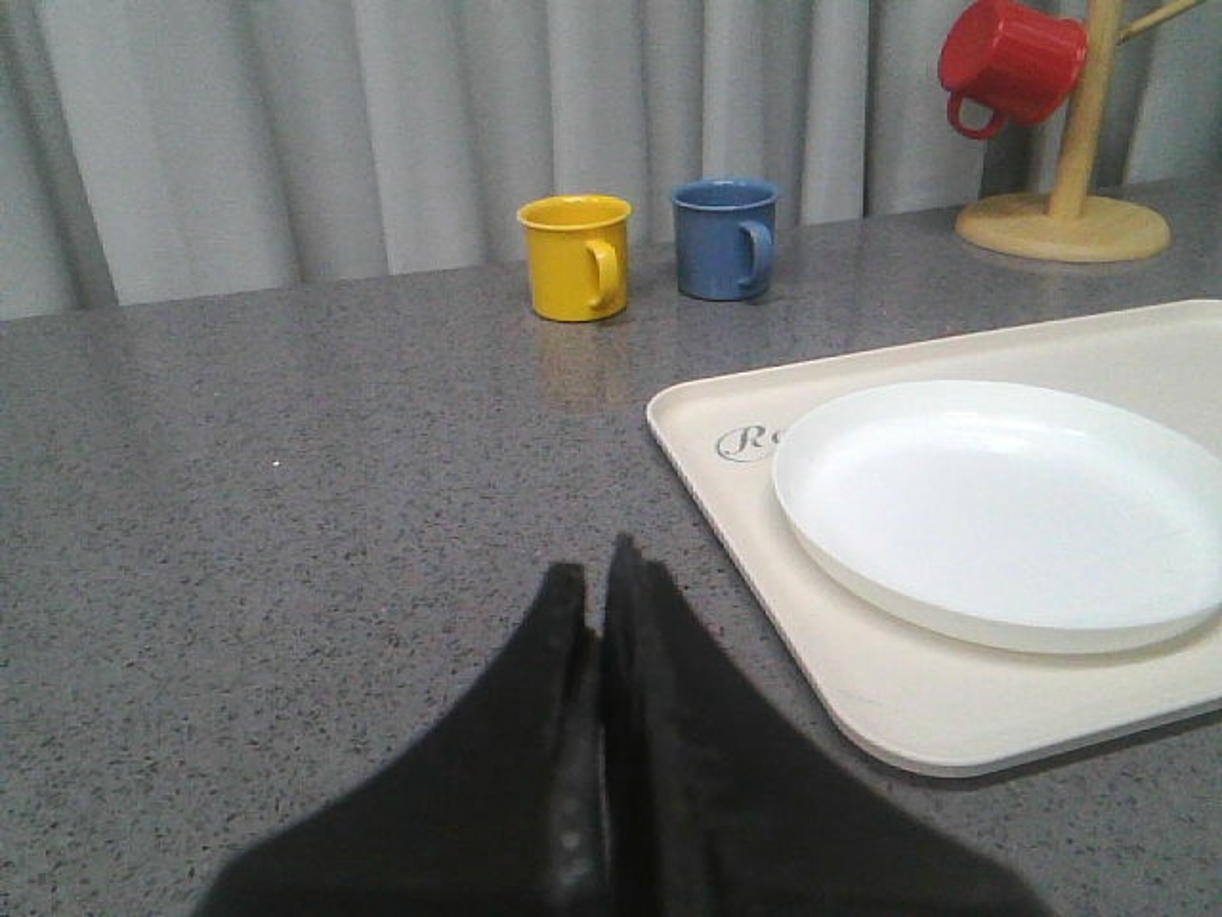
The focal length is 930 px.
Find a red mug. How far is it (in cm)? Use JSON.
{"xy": [1012, 58], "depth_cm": 63.6}
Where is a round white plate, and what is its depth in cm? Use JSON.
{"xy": [1016, 516], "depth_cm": 40.1}
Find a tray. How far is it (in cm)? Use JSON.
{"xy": [936, 705], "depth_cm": 31.2}
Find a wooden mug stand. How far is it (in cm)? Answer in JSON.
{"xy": [1072, 224], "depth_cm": 72.6}
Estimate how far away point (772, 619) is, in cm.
34.2
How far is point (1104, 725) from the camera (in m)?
0.29
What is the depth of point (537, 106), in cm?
72.5
